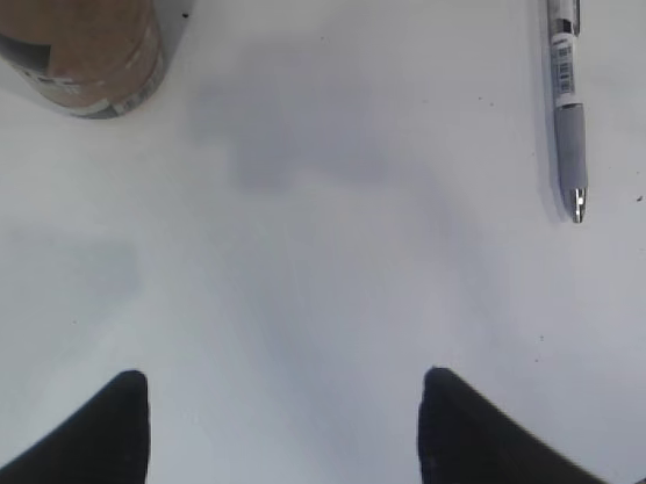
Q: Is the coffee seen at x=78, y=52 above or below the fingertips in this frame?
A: above
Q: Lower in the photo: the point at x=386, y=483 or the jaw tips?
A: the point at x=386, y=483
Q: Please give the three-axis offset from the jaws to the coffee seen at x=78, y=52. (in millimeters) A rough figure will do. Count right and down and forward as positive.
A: (-64, -69, 90)
